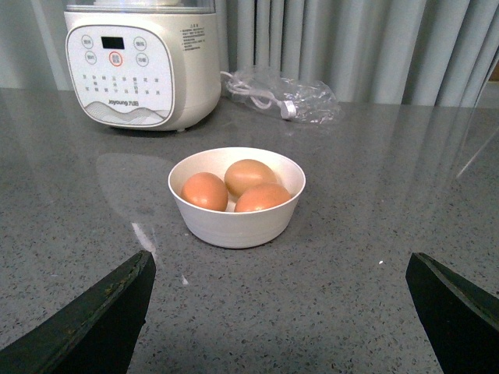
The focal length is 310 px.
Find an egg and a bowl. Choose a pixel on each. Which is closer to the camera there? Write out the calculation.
Egg: at (203, 190), depth ~ 26.3 cm
Bowl: at (228, 229), depth ~ 23.6 cm
Compare the depths: 23.6 < 26.3
Closer to the camera: bowl
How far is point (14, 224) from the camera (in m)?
0.285
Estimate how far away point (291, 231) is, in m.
0.281
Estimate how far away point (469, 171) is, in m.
0.396
